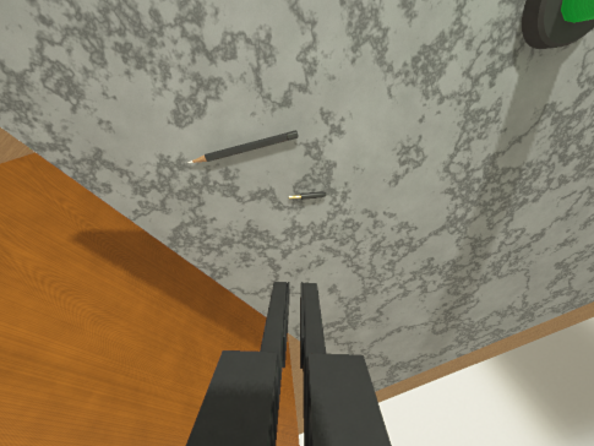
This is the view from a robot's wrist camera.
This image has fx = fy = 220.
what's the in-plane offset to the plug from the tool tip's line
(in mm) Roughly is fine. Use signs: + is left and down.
(-16, -18)
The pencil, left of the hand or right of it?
left
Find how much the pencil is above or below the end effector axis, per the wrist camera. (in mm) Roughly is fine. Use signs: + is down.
-81
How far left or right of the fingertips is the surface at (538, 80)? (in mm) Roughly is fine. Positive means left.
-302
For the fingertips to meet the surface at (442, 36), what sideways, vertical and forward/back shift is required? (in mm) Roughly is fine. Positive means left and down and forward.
(-156, -195, 183)
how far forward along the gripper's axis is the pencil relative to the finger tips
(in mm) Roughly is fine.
170
